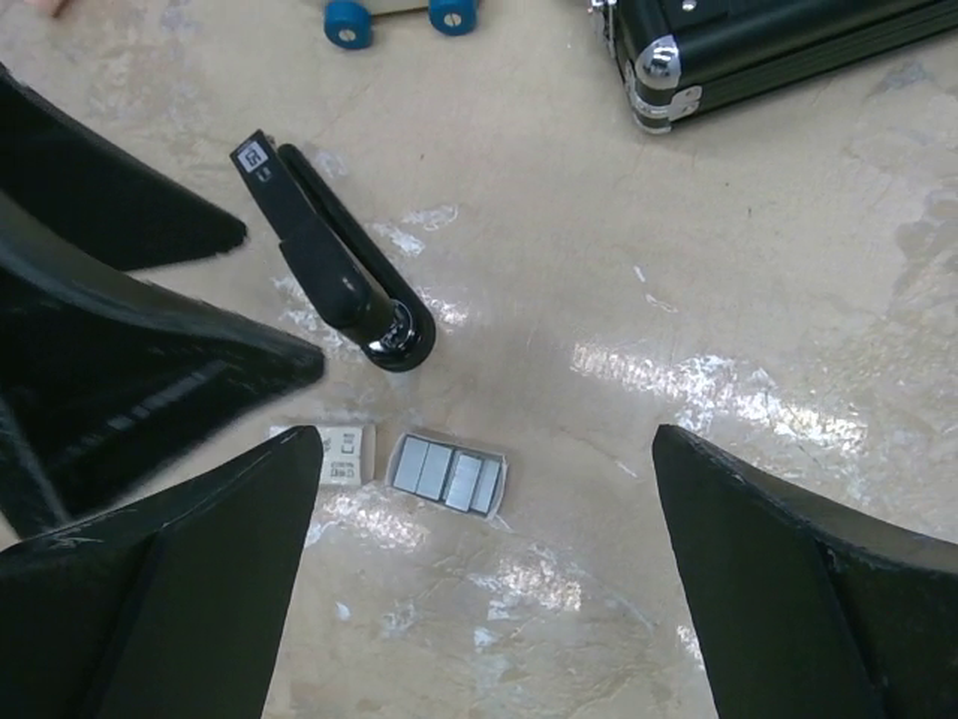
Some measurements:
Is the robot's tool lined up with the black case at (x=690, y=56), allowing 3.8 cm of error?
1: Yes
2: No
2
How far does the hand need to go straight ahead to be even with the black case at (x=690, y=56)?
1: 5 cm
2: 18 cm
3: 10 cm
2
